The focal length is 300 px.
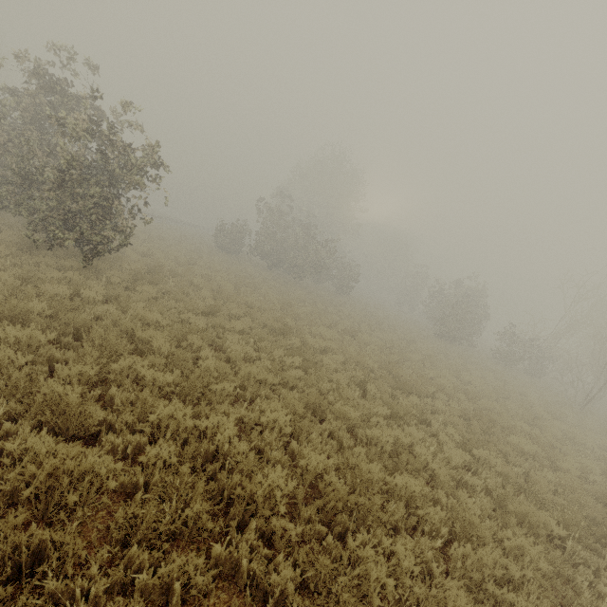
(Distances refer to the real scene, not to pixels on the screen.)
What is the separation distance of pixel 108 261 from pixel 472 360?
78.6 feet

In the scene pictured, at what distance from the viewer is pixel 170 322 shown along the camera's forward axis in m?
8.82

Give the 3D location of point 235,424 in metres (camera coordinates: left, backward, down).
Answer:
(1.30, -5.81, 2.31)

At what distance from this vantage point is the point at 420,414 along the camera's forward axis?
903 centimetres

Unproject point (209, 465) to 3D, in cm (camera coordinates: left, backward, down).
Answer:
(140, -450, 240)

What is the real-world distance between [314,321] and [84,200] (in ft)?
35.5

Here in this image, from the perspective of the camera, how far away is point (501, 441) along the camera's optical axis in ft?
28.7

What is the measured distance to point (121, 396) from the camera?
5047 millimetres

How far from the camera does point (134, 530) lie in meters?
3.25

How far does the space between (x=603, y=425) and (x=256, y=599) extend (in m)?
22.2

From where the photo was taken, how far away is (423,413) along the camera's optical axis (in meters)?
8.95

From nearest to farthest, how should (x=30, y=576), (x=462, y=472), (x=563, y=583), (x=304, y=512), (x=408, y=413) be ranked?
1. (x=30, y=576)
2. (x=304, y=512)
3. (x=563, y=583)
4. (x=462, y=472)
5. (x=408, y=413)

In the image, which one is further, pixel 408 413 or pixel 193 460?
pixel 408 413

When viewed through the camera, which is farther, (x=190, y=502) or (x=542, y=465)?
(x=542, y=465)

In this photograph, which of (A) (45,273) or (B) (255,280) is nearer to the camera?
(A) (45,273)

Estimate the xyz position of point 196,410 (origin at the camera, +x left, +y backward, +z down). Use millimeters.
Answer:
(1858, -5285, 1858)

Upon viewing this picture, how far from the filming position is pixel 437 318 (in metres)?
32.8

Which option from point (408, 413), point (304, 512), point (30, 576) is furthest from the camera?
point (408, 413)

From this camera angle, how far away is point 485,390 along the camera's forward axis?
14.2 meters

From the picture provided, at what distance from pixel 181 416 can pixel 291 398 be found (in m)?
2.40

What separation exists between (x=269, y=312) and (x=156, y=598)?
10.9 meters

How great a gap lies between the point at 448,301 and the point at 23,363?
2917cm
